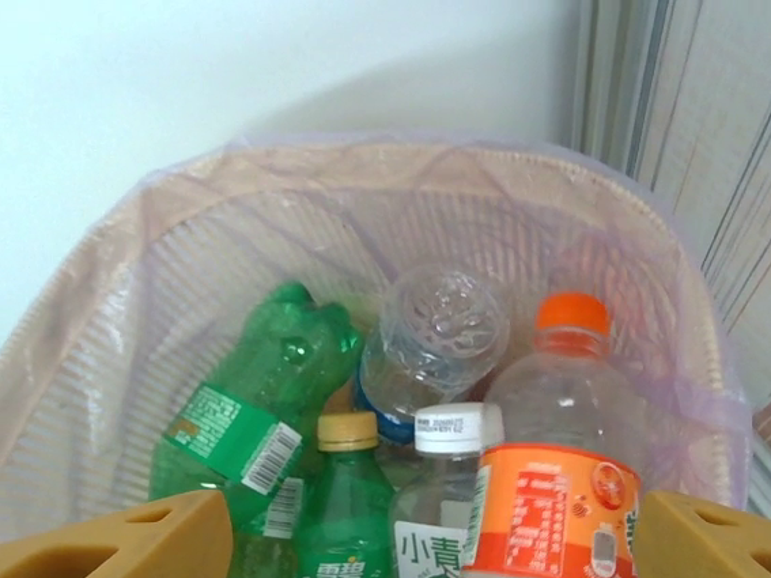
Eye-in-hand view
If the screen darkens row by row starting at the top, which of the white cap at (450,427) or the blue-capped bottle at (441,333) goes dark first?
The blue-capped bottle.

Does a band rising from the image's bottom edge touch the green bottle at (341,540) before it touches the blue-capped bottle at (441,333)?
Yes.

